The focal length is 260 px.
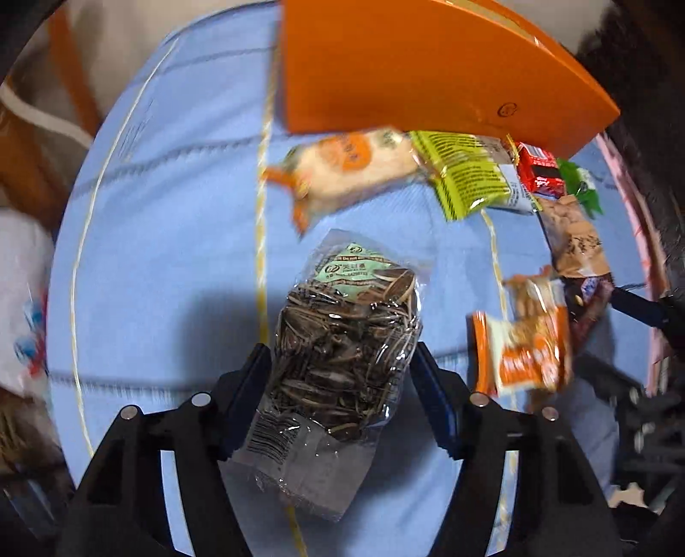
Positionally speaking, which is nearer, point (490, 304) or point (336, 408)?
point (336, 408)

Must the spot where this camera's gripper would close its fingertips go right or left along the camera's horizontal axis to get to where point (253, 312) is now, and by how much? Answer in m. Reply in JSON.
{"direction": "left", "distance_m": 0.046}

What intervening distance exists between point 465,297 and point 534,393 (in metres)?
0.094

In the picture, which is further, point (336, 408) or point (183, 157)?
point (183, 157)

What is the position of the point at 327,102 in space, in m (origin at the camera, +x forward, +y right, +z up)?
(0.142, -0.007, 0.116)

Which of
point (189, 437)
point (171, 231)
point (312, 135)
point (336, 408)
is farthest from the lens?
point (312, 135)

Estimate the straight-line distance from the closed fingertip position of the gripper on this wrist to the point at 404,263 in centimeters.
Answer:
6.5

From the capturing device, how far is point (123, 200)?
0.144 m

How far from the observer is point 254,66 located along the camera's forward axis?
0.623ft

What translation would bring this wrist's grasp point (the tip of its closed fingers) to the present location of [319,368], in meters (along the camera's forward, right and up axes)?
(-0.022, -0.008, -0.002)

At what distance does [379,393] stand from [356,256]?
0.220 feet

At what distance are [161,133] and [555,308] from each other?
33.3 centimetres

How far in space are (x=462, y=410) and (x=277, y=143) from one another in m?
0.189

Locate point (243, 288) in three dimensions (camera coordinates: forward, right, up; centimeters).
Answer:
(14.1, -5.3, -0.4)

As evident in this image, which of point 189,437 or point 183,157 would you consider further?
point 183,157

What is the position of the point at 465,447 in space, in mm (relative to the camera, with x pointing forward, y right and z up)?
(62, 39, -50)

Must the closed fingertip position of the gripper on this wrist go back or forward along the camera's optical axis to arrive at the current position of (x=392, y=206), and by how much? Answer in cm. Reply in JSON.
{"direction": "forward", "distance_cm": 3.3}

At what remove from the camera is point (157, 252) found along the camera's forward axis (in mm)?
139

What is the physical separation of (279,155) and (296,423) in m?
0.164

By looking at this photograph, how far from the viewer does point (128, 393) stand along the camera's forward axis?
115 millimetres

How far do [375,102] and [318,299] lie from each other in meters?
0.135

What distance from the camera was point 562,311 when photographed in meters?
0.128

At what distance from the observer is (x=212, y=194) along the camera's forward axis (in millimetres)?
152

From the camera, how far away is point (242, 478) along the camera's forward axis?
114 millimetres

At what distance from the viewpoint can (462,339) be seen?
0.485 ft

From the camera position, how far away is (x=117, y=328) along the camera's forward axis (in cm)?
12.4

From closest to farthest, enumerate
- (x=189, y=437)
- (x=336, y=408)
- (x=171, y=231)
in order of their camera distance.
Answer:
(x=189, y=437) → (x=336, y=408) → (x=171, y=231)
